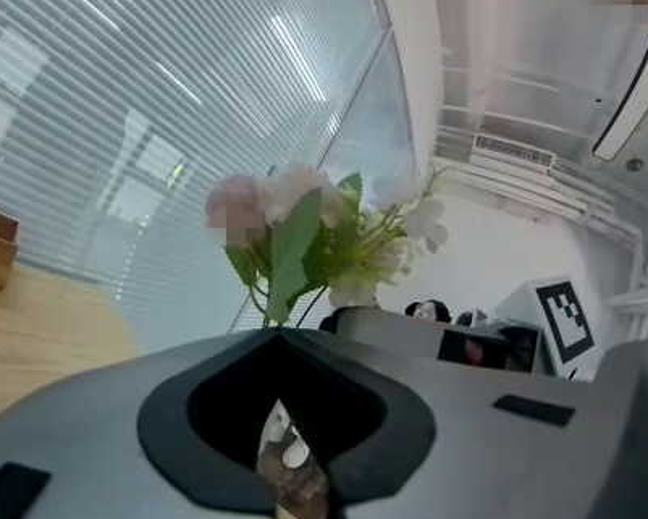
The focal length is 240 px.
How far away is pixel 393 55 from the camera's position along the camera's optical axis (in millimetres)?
1137

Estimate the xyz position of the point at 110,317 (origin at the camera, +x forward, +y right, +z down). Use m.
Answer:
(0.402, -0.438, 0.145)

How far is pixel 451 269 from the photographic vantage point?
282.4cm

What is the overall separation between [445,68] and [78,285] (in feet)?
10.456

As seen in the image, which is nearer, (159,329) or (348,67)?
(159,329)

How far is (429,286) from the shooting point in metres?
2.810

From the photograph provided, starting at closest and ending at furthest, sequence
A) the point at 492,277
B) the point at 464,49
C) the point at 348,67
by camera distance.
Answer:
1. the point at 348,67
2. the point at 464,49
3. the point at 492,277

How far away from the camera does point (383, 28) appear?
3.180ft

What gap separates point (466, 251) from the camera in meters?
2.849

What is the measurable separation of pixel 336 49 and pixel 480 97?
2339 millimetres

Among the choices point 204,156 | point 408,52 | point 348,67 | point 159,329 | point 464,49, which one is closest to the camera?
point 204,156

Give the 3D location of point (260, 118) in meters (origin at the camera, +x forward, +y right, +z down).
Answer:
(0.632, -0.180, -0.419)

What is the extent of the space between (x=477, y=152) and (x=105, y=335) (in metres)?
3.209

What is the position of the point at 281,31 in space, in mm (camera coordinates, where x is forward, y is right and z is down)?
(530, -99, -678)

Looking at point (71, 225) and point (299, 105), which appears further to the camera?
point (299, 105)

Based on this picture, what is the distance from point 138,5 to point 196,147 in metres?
0.356

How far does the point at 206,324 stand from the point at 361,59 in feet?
4.347

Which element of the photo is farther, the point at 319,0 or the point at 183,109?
the point at 319,0

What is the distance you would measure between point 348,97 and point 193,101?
2.484 feet

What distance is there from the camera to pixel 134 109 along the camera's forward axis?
343 millimetres

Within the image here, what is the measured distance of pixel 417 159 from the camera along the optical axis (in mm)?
2321

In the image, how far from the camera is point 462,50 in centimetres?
171.4

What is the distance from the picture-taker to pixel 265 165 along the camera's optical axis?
733mm
